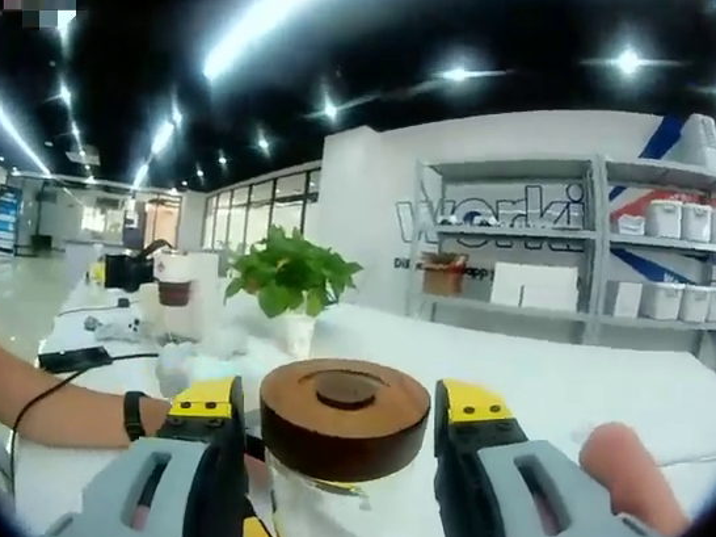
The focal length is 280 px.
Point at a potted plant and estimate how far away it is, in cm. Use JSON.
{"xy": [295, 276], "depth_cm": 69.5}
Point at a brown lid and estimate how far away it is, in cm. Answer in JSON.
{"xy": [342, 420], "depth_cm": 8.4}
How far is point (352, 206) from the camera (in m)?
3.27
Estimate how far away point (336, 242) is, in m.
3.41
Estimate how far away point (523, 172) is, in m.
2.00
